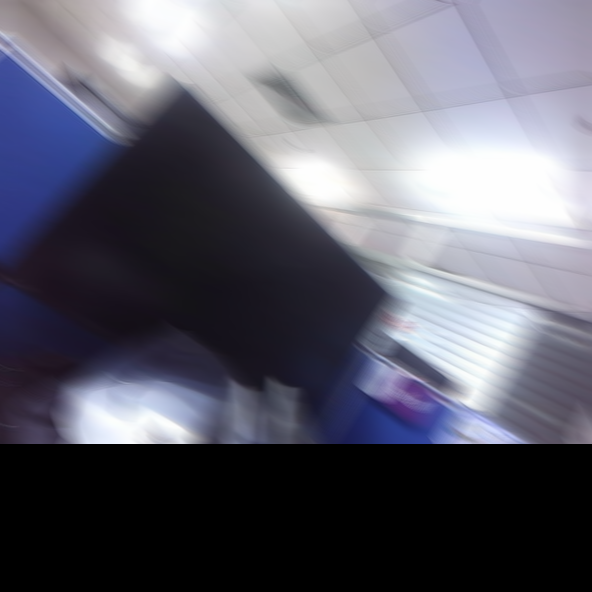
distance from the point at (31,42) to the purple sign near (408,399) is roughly 6.24 metres
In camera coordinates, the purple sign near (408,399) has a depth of 1.00 metres.
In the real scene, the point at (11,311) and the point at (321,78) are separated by 3.33 metres, point to point.
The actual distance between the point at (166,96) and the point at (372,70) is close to 2.82 metres.
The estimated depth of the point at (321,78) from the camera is 3.63 metres.
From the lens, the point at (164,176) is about 0.62 metres away.
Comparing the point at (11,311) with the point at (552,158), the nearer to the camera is the point at (11,311).
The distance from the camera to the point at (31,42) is 5.27 metres.
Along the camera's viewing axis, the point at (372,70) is 3.16 metres out.
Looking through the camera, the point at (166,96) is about 0.61 metres away.
